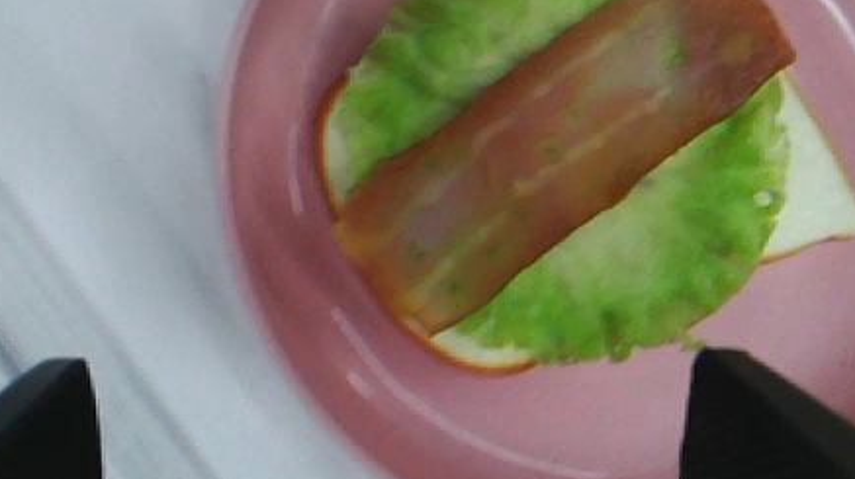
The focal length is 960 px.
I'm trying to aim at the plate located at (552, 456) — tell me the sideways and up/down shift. Right: 0.047 m, down: 0.099 m.
